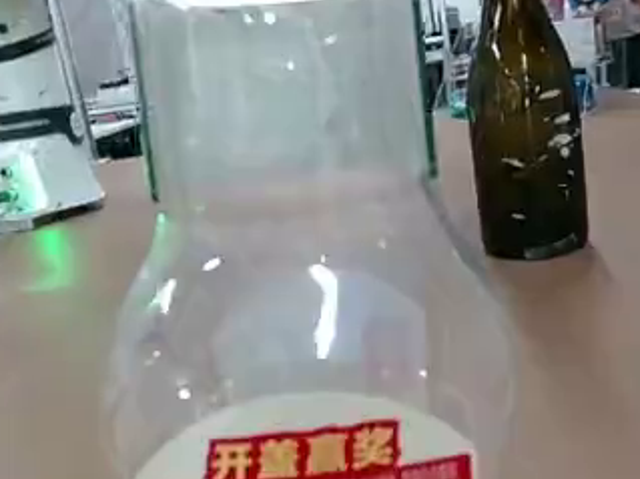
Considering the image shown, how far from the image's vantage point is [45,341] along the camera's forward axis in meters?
0.59

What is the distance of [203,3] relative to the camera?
0.10 metres

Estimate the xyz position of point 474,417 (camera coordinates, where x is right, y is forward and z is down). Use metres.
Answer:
(0.020, 0.100, 0.023)

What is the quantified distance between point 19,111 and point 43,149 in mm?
57

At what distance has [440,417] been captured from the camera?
0.10 m

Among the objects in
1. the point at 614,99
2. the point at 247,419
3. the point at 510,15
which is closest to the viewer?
the point at 247,419

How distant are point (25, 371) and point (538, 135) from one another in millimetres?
394

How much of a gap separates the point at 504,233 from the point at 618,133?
0.58m

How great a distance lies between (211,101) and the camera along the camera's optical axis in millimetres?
102

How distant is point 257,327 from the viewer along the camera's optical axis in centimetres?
9.8

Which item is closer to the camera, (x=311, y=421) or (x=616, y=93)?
(x=311, y=421)

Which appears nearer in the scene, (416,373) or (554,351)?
(416,373)

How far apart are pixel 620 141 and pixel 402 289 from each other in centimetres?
100.6

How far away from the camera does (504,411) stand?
0.11 meters

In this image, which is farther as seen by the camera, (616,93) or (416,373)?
(616,93)

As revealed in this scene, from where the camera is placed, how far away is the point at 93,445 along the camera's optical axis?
1.343 ft

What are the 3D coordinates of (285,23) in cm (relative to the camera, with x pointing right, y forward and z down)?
(-0.4, 10.2, -2.8)

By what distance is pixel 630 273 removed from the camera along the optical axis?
0.52 metres

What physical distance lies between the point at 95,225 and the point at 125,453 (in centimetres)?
96.2

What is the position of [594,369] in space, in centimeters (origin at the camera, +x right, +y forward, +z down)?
(14.3, 39.2, 6.8)

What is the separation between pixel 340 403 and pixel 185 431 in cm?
1.9

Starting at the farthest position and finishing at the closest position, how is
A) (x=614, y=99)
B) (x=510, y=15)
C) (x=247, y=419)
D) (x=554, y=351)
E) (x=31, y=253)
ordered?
(x=614, y=99) > (x=31, y=253) > (x=510, y=15) > (x=554, y=351) > (x=247, y=419)

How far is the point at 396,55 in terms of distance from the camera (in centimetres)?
10.7
